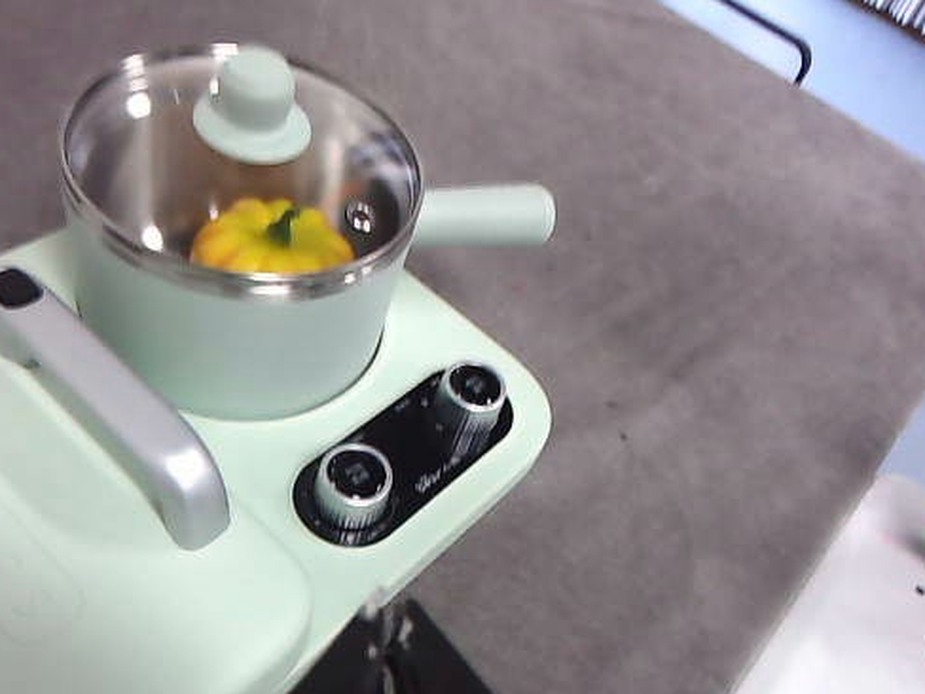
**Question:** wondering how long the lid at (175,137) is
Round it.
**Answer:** ~15 centimeters.

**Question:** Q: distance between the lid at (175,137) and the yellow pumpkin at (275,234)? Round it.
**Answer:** ~6 centimeters.

